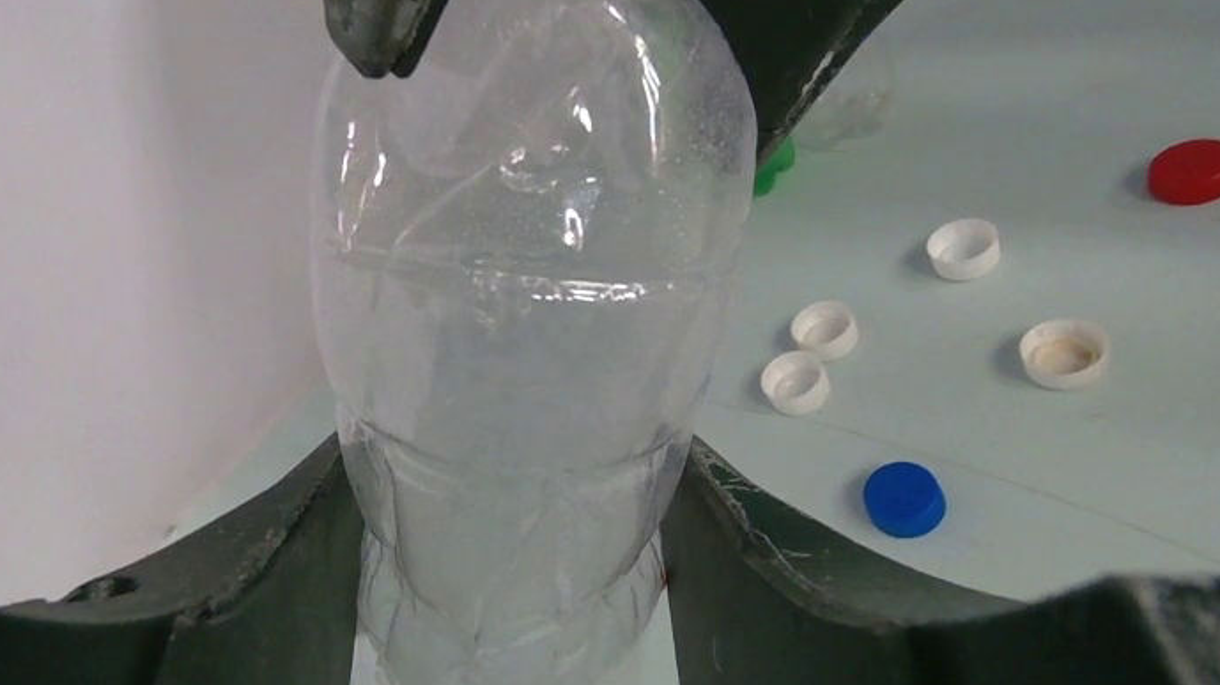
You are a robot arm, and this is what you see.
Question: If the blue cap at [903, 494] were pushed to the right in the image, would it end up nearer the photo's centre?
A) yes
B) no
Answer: B

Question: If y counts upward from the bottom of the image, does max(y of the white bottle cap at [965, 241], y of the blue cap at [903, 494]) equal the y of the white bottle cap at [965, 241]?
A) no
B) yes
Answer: B

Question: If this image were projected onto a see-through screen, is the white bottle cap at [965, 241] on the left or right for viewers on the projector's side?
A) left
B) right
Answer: B

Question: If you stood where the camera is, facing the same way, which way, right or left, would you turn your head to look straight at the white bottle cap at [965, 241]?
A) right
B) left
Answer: A

